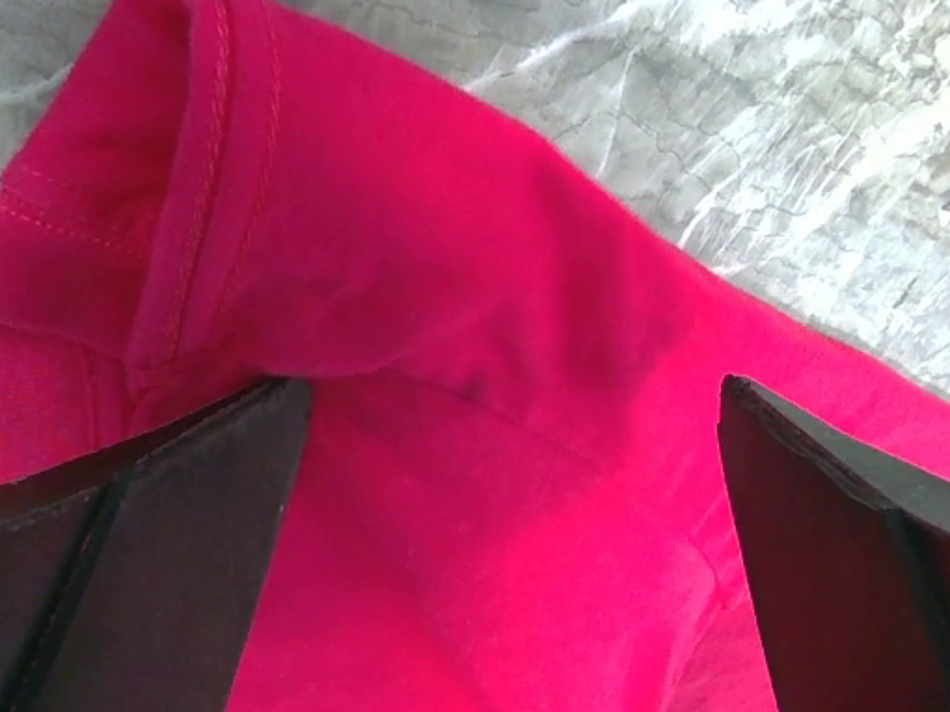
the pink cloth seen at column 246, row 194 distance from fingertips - 2.4 inches
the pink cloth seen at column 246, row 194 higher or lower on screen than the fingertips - higher
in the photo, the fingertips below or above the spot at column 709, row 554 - above
